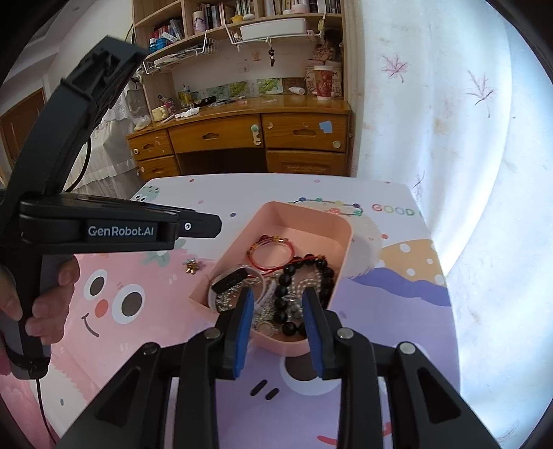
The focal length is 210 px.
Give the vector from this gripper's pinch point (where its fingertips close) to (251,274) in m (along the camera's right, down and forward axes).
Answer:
(-0.030, 0.005, 0.106)

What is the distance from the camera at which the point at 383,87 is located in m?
0.31

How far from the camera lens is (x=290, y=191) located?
392 mm

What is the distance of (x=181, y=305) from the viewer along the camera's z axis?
240 millimetres

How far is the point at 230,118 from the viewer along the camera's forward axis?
75.9cm

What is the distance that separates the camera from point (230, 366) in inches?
2.57

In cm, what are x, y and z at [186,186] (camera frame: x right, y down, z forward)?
(-21.3, -12.1, 45.3)

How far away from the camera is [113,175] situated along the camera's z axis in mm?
965

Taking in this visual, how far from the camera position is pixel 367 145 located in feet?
1.40

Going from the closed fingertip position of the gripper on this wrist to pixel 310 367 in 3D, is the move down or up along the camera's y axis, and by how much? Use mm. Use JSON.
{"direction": "down", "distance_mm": 92}

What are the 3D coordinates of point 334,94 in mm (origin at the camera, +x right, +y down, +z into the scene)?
(273, -693, 823)

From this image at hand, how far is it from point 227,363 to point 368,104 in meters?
0.50

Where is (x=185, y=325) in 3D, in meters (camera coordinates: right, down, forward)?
(-0.110, 0.105, 0.220)

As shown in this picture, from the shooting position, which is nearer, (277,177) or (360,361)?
(360,361)

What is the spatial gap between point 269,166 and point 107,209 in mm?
884

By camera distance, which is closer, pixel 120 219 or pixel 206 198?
pixel 120 219

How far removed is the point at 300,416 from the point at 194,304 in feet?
0.50

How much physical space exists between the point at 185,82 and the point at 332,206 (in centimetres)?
146.1

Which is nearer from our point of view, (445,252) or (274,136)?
(445,252)

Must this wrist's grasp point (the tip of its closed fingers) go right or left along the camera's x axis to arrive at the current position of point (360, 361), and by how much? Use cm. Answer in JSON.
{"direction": "right", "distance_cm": 2.7}

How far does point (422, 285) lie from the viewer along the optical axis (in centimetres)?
22.5

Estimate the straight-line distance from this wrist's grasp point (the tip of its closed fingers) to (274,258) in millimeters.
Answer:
150

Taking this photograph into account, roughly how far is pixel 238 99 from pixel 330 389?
1.28 meters

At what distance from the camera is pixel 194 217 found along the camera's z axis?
142 mm

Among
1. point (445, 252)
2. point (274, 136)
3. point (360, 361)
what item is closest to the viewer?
point (360, 361)

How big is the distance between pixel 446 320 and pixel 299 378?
191 mm

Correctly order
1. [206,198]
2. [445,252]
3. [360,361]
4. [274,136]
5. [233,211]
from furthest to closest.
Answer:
[274,136]
[206,198]
[233,211]
[445,252]
[360,361]
